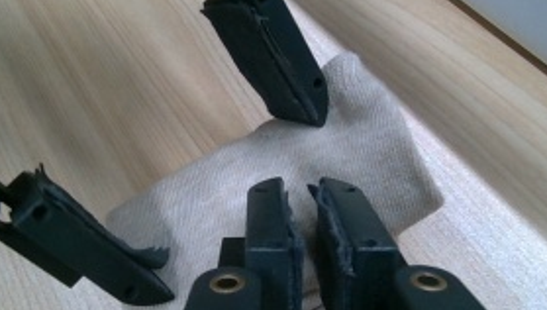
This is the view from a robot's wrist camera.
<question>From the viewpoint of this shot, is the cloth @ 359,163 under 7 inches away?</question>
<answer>Yes</answer>
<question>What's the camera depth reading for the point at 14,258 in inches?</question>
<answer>Depth: 6 inches.</answer>
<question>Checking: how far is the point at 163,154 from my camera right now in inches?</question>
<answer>About 6 inches.</answer>
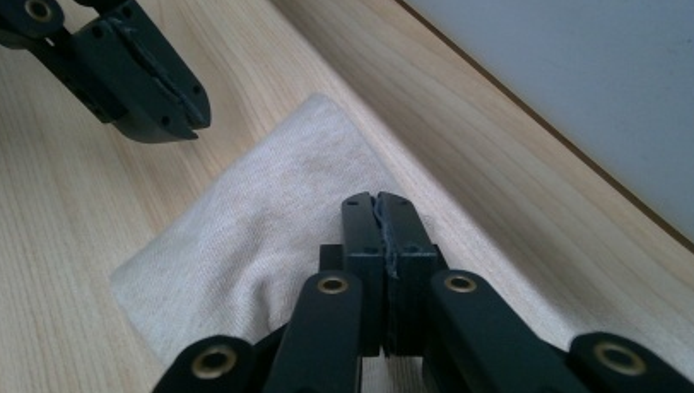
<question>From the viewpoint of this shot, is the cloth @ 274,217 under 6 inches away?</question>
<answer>Yes</answer>
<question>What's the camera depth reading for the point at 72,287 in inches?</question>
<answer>Depth: 5 inches.</answer>
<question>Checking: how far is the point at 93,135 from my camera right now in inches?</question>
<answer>About 6 inches.</answer>
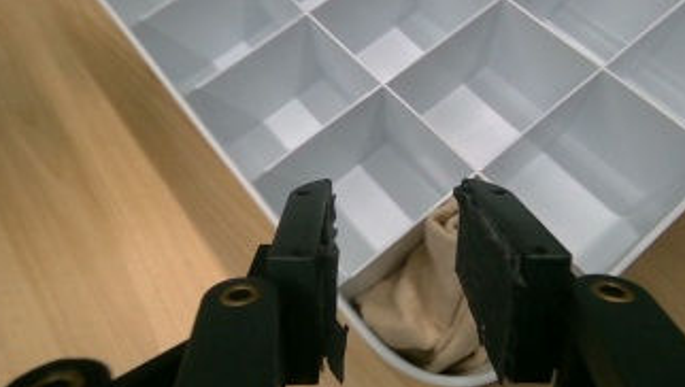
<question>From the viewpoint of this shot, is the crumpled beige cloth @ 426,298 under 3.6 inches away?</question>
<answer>No</answer>
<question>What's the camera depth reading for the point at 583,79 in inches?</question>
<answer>Depth: 9 inches.</answer>
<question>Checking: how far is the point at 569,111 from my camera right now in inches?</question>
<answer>About 9 inches.</answer>
